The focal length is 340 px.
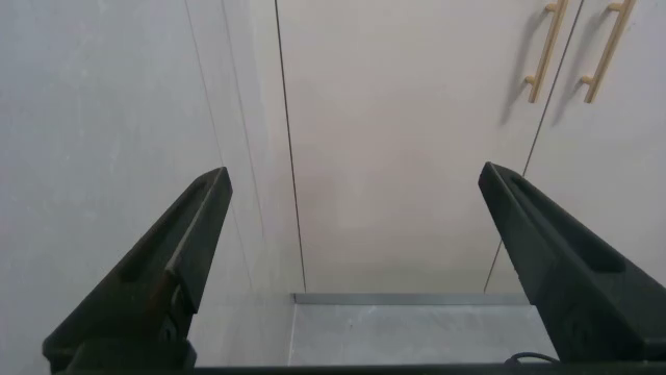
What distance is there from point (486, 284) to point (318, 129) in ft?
1.819

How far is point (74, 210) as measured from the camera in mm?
192

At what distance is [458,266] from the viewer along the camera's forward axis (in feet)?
2.568

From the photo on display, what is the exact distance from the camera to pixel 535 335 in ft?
2.627

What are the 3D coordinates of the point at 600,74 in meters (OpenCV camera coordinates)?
(0.407, -0.179, 0.509)

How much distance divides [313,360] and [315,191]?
381 mm

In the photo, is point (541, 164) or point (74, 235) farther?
point (541, 164)

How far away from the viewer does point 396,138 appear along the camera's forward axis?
0.612 m

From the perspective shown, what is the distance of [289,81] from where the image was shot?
0.565m

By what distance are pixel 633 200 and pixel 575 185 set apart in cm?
12.2

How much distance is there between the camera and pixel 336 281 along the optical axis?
0.855 meters

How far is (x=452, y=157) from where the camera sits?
0.623 m

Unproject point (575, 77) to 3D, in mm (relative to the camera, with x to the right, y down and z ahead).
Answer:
(382, -180, 527)

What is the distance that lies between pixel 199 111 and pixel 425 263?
0.617 m

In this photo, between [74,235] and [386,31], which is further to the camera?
[386,31]

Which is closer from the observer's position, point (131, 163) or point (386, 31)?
point (131, 163)

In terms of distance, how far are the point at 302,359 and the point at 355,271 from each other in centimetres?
23.0

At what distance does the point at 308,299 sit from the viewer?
0.844m

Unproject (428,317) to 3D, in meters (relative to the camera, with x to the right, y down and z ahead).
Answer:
(0.236, 0.308, 0.837)

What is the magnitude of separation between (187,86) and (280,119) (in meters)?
0.286

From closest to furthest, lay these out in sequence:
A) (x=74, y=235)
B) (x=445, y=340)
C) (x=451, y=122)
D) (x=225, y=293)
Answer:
(x=74, y=235) < (x=225, y=293) < (x=451, y=122) < (x=445, y=340)

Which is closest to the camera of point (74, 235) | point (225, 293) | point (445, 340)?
point (74, 235)

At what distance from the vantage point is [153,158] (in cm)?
26.5
